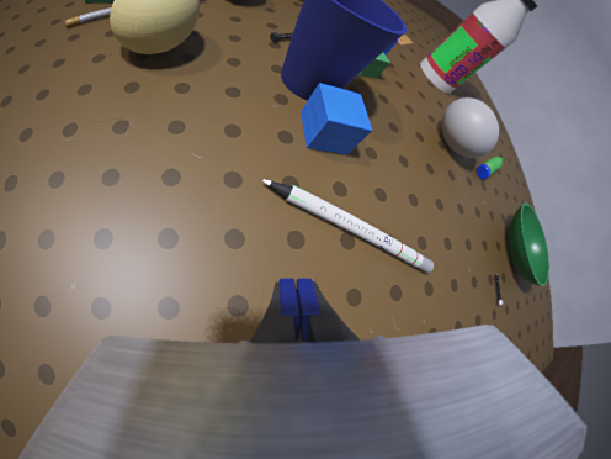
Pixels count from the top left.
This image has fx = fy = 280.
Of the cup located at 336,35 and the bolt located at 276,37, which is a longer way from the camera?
bolt
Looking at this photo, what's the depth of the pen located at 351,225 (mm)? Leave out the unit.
176
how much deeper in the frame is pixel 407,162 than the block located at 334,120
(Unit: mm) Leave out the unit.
72
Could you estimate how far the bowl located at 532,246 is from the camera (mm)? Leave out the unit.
302
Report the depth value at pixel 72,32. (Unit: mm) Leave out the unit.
140
